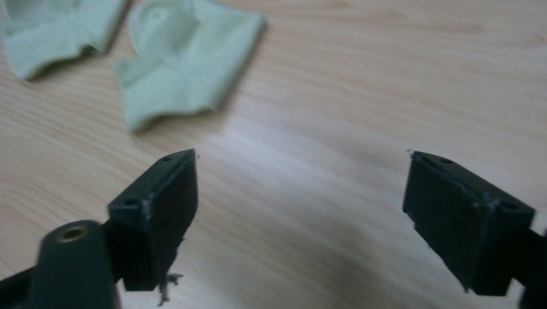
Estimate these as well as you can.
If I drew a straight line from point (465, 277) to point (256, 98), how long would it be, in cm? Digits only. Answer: 13.3
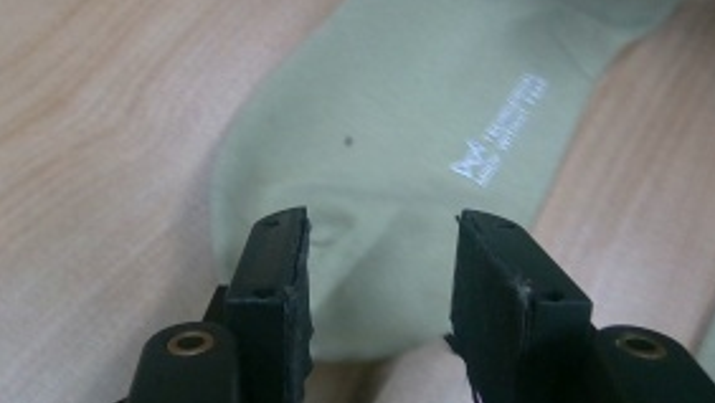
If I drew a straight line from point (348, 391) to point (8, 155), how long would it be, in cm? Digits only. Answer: 10.0
